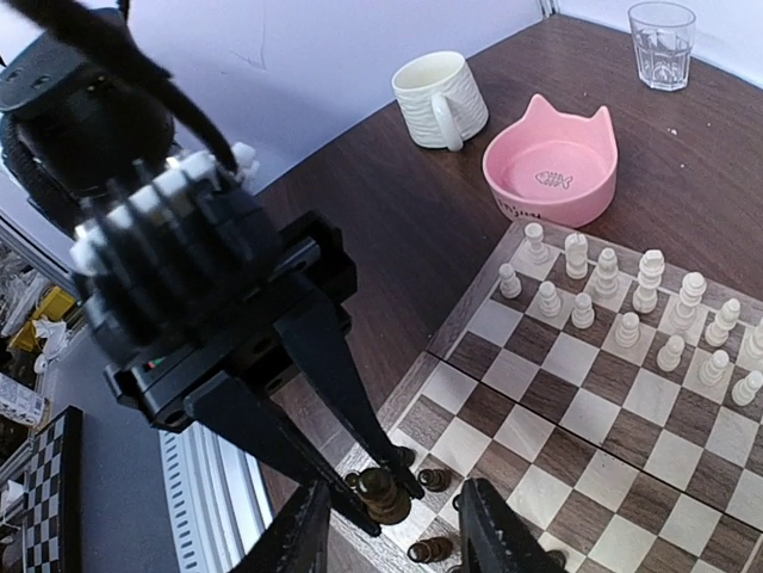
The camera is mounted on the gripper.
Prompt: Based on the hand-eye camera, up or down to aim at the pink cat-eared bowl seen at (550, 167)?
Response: Up

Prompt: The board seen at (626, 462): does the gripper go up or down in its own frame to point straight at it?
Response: Down

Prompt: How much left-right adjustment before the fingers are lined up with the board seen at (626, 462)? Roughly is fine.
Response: Right by 5 in

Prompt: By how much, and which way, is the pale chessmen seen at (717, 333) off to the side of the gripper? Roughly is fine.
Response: Right by 8 in

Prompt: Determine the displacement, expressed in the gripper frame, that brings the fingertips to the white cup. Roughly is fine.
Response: Right by 2 in, then up by 4 in, then forward by 15 in

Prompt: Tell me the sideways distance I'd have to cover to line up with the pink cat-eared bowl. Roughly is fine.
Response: Right by 6 in

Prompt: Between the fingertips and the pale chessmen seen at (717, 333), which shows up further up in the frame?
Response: The pale chessmen seen at (717, 333)

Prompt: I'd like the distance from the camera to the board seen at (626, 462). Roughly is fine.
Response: 8 in

